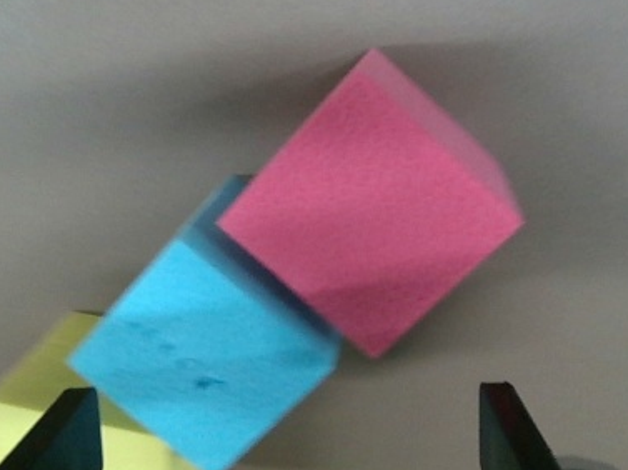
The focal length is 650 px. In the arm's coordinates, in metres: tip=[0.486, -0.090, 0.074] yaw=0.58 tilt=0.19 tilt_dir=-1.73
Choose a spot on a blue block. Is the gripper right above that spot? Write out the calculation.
Blue block: at (209, 350)
Spot straight below the gripper: (304, 347)
Error right in the image ≈ -0.028 m
Error up in the image ≈ -0.003 m
Image right, in the arm's axes = (cos(yaw), sin(yaw)) = (cos(0.58), sin(0.58)) = (0.836, 0.548)
Image up, in the arm's axes = (-sin(yaw), cos(yaw)) = (-0.548, 0.836)
Move = error right · image right + error up · image up = -0.028 · (0.836, 0.548) + (-0.003) · (-0.548, 0.836) = (-0.022, -0.018) m
New position = tip + move = (0.486, -0.090) + (-0.022, -0.018) = (0.464, -0.108) m
Distance to move = √((-0.022)² + (-0.018)²) = 0.028 m
Lined up (within 0.02 m)? 0.028 ≥ 0.02, so no
